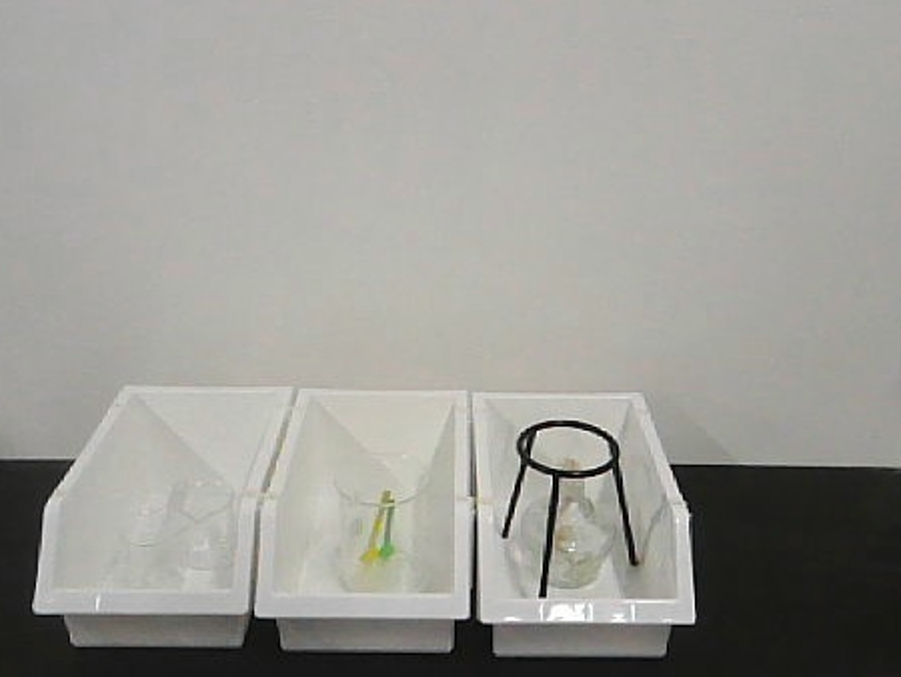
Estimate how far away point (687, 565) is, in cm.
71.4
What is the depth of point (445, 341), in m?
0.942
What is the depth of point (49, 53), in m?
0.841
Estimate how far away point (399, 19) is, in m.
0.820
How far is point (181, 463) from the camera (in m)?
0.916
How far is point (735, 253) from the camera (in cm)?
89.7
